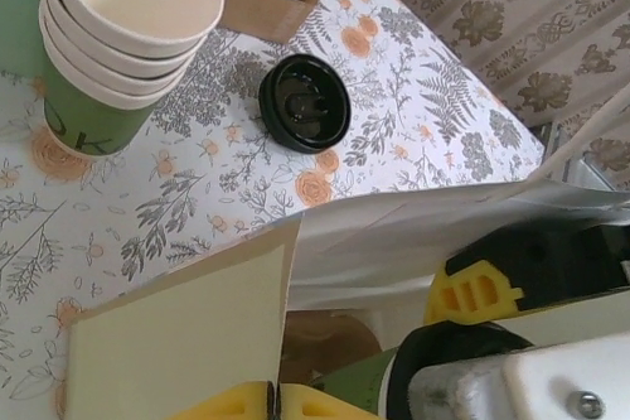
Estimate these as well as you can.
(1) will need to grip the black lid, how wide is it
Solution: approx. 8.8 cm
